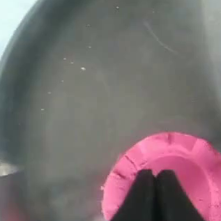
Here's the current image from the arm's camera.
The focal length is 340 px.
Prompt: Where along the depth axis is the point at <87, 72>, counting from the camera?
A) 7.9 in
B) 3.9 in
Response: A

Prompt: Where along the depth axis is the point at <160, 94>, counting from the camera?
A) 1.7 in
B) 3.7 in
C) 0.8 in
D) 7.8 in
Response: D

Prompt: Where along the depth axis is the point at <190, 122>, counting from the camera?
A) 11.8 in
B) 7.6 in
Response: B

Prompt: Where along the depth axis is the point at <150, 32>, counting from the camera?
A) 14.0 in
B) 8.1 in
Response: B

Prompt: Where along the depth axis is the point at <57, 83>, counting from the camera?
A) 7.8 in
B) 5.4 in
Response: A

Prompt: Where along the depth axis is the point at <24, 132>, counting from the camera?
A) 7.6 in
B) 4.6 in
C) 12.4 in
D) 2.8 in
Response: A

